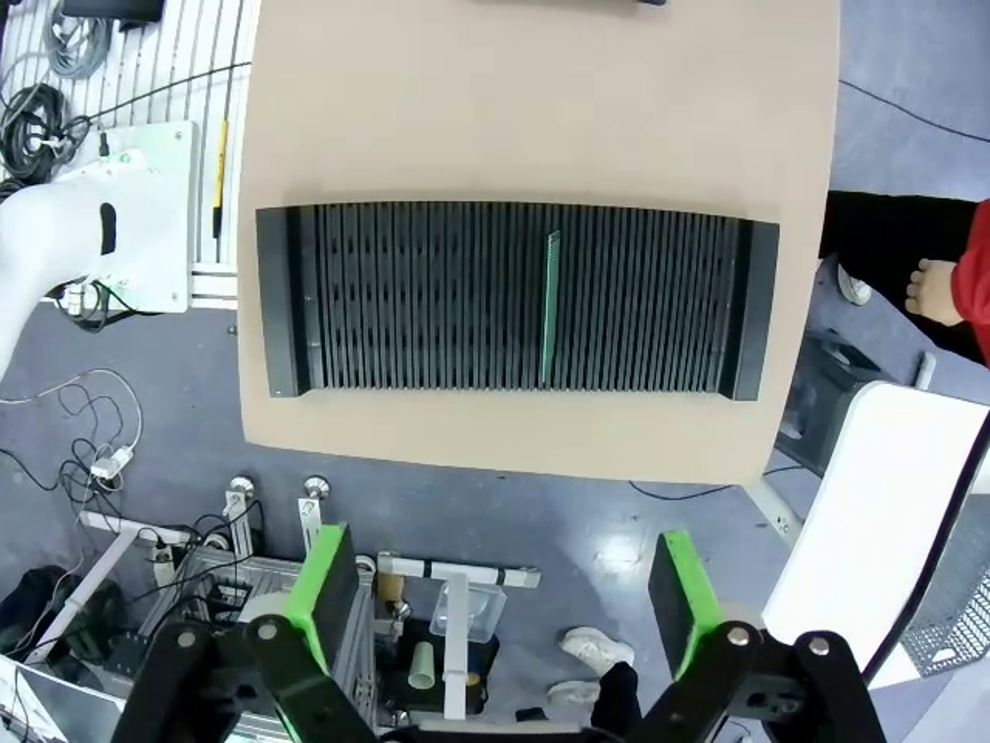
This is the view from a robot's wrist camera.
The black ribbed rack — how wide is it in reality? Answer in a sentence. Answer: The span of the black ribbed rack from edge to edge is 17.7 centimetres.
